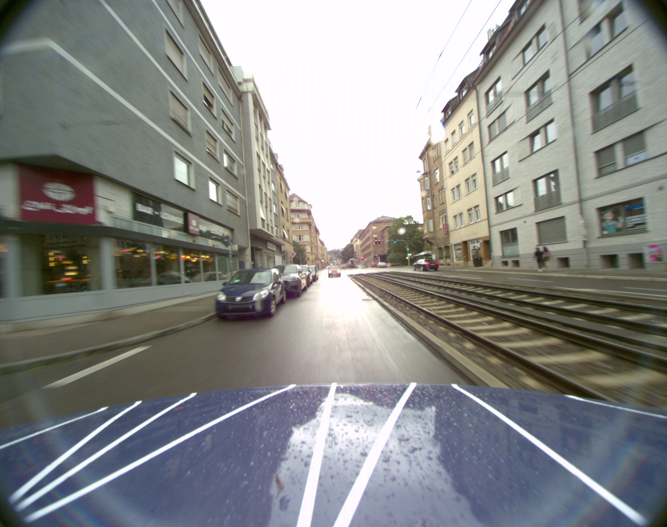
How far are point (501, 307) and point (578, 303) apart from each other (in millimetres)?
2017

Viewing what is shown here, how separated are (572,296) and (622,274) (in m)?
8.73

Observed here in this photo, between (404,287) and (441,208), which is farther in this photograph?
(441,208)

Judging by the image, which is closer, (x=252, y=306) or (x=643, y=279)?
(x=252, y=306)

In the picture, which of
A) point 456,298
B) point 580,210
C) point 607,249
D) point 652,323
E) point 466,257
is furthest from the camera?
point 466,257

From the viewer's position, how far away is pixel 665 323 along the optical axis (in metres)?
4.94

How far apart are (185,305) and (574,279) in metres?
20.1

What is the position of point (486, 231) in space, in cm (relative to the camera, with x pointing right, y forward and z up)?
(1603, 2473, 364)

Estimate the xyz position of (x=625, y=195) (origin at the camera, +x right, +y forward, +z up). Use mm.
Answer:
(15819, 12756, 3845)

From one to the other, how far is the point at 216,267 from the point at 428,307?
11219 millimetres

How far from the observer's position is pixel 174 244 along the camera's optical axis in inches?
376

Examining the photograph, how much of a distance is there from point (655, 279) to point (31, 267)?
2223 centimetres

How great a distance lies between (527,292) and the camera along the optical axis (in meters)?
9.32

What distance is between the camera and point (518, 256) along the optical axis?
20470 millimetres

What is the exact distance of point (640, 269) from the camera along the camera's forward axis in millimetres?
12828

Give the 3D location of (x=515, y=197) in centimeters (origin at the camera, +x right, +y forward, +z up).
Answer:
(1575, 2042, 599)

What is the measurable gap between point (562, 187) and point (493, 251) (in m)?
8.39

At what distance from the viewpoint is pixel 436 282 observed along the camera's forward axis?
52.6 ft

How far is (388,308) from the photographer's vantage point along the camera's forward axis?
782 centimetres

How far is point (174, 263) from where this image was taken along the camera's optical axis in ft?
33.2

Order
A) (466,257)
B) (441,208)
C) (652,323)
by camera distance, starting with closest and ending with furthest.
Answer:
(652,323) < (466,257) < (441,208)

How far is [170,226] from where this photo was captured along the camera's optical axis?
33.4ft

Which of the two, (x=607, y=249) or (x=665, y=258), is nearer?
(x=665, y=258)
